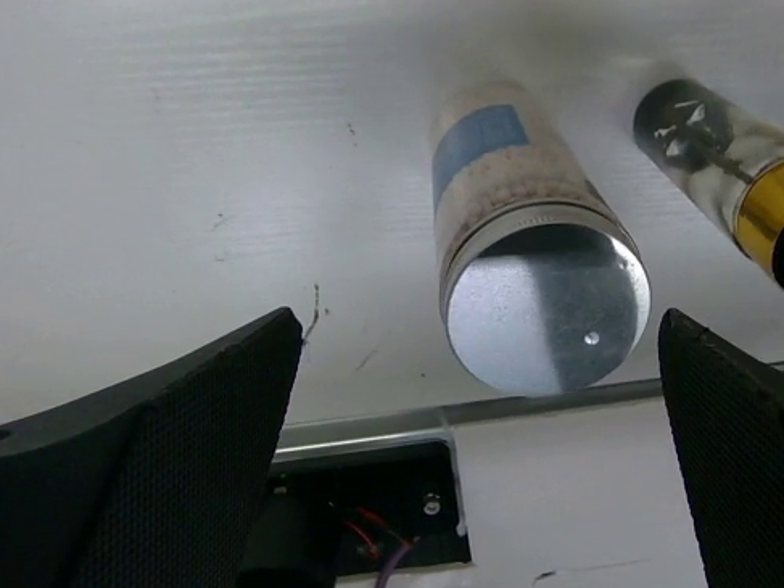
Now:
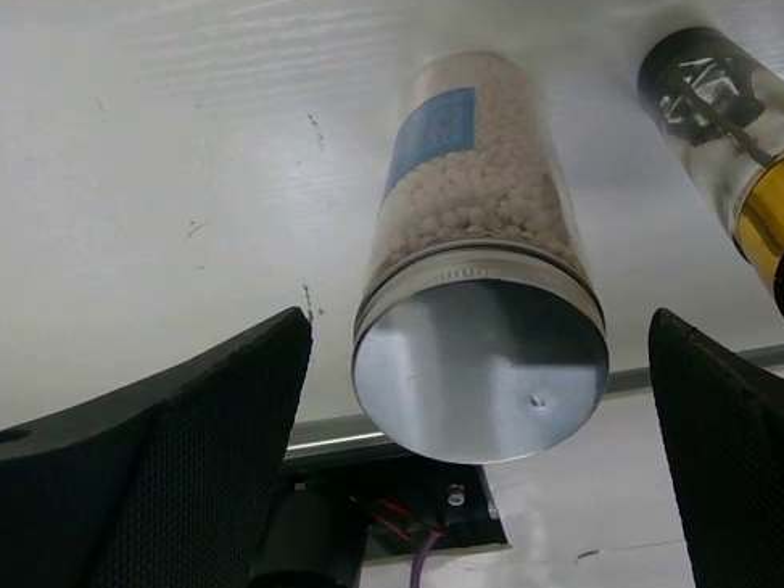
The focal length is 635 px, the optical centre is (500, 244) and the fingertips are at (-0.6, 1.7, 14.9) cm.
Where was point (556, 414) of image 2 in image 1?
[600, 351]
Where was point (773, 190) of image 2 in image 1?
[765, 194]
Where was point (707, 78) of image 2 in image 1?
[698, 116]
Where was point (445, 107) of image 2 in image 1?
[491, 117]
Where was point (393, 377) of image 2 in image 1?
[480, 309]
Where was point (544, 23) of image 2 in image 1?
[561, 66]
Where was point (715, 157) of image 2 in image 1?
[709, 179]
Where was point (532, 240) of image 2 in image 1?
[588, 204]
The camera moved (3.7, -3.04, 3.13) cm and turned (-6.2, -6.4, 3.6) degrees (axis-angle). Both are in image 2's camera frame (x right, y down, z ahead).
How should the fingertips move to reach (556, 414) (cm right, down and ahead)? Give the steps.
Match in image 1: (600, 351)
Lens distortion: small
With the camera's turn undone = (600, 351) rotated by (6.2, 6.4, -3.6) degrees = (677, 274)
Disparity in y = 274 - 414 = -140 px
Pixels from centre = 274 - 244 = 30 px
Depth = (focal length * move down - pixels from centre * move ahead) / disparity = (635 * (-3.04) - 30 * 3.13) / (-140) = (-1930.4 - 93.9) / (-140) = -2024.3 / (-140) = 14.5 cm
Right of the camera = (x - centre x) * depth / focal length = (556 - 500) * 14.5 / 635 = 1.3 cm
Down from the camera = (y - centre y) * depth / focal length = (414 - 244) * 14.5 / 635 = 3.9 cm
Offset = (right, down, depth) - fingertips = (1.3, 3.9, 14.5) - (-0.6, 1.7, 14.9) = (1.9, 2.2, -0.4) cm
If I closed now, would that point be between the fingertips? yes
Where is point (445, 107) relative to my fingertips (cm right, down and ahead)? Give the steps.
Match in image 1: (491, 117)
Lens distortion: small
With the camera's turn undone = (491, 117) rotated by (6.2, 6.4, -3.6) degrees = (552, 42)
Disparity in x = 552 - 445 = 107 px
Pixels from centre = 552 - 500 = 52 px
Depth = (focal length * move right - pixels from centre * move ahead) / disparity = (635 * 3.7 - 52 * 3.13) / 107 = (2349.5 - 162.76) / 107 = 2186.74 / 107 = 20.4 cm
Right of the camera = (x - centre x) * depth / focal length = (445 - 500) * 20.4 / 635 = -1.8 cm
Down from the camera = (y - centre y) * depth / focal length = (107 - 244) * 20.4 / 635 = -4.4 cm
Offset = (right, down, depth) - fingertips = (-1.8, -4.4, 20.4) - (-0.6, 1.7, 14.9) = (-1.2, -6.1, 5.5) cm
If I closed now, would that point be between the fingertips? no
